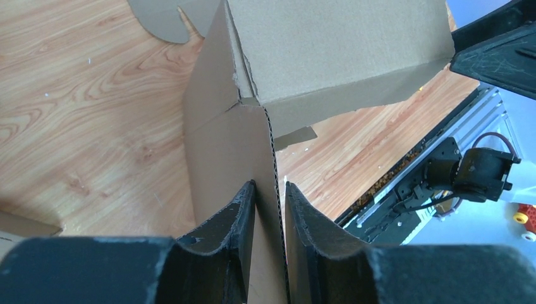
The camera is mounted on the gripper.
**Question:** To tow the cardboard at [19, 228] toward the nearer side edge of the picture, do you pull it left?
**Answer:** Yes

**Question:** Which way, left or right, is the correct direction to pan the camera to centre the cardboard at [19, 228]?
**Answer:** Left

